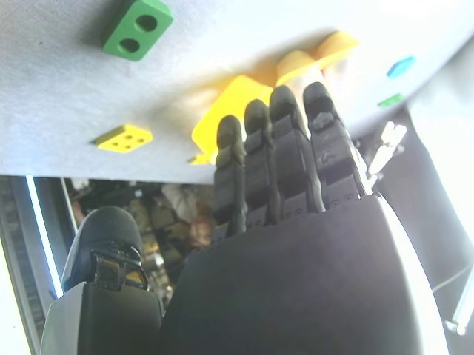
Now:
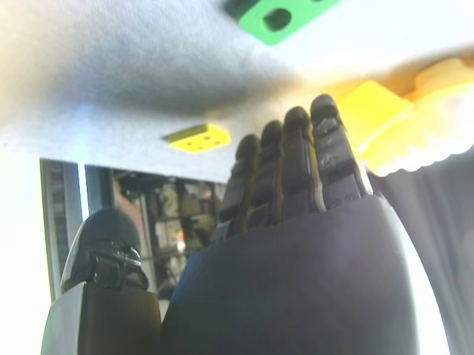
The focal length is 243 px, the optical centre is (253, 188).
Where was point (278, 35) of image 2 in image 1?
[137, 53]
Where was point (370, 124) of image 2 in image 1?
[242, 107]
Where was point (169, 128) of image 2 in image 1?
[93, 132]
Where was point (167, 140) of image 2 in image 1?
[95, 143]
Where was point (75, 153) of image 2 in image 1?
[17, 166]
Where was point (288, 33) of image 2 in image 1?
[144, 51]
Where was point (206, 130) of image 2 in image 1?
[124, 130]
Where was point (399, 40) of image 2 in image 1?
[241, 43]
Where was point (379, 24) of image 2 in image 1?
[216, 36]
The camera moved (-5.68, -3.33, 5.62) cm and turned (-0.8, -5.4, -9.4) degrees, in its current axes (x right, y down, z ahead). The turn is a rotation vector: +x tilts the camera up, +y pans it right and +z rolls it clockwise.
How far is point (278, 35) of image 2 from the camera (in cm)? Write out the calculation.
Same point in image 1: (137, 53)
Lens distortion: small
Corrected for the turn = (137, 53) rotated by (0.8, 5.4, 9.4) degrees = (186, 38)
Shift in x = 186 − 278 = -92 px
Pixels from centre = 186 − 253 = -67 px
Depth = (focal length × move right − pixels from centre × move ahead) / shift = (243 × (-5.68) − (-67) × 5.62) / (-92) = (-1380.24 − (-376.54)) / (-92) = -1003.7 / (-92) = 10.9 cm
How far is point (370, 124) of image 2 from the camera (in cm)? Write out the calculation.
Same point in image 1: (242, 107)
Lens distortion: small
Corrected for the turn = (242, 107) rotated by (0.8, 5.4, 9.4) degrees = (279, 104)
Shift in x = 279 − 370 = -91 px
Pixels from centre = 279 − 253 = 26 px
Depth = (focal length × move right − pixels from centre × move ahead) / shift = (243 × (-5.68) − 26 × 5.62) / (-91) = (-1380.24 − 146.12) / (-91) = -1526.36 / (-91) = 16.8 cm
